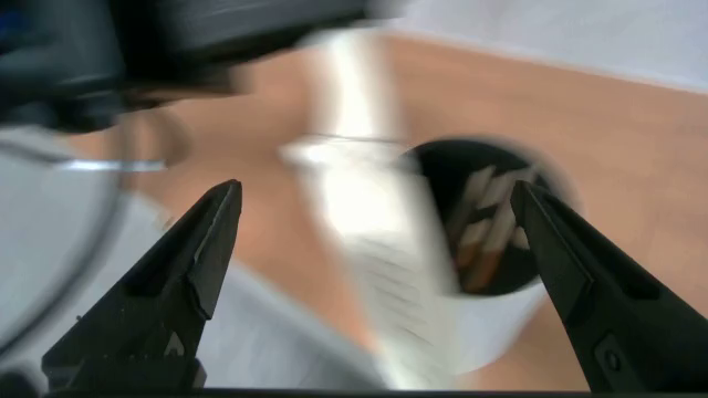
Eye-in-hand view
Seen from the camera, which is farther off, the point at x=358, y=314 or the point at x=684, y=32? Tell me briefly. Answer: Looks like the point at x=684, y=32.
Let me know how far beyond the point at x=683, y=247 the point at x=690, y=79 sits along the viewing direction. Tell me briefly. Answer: 11.9 centimetres behind.
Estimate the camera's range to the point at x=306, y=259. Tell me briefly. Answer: 50.8 centimetres.
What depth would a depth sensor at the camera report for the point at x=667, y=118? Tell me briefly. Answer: Maybe 54.4 centimetres.
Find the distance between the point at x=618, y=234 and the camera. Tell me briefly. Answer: Somewhere near 45.0 centimetres.
